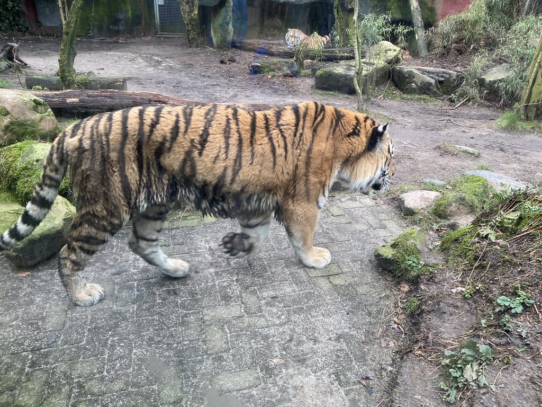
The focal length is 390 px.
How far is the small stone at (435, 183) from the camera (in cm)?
562.5
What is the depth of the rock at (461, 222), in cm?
445.3
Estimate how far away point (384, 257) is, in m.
3.863
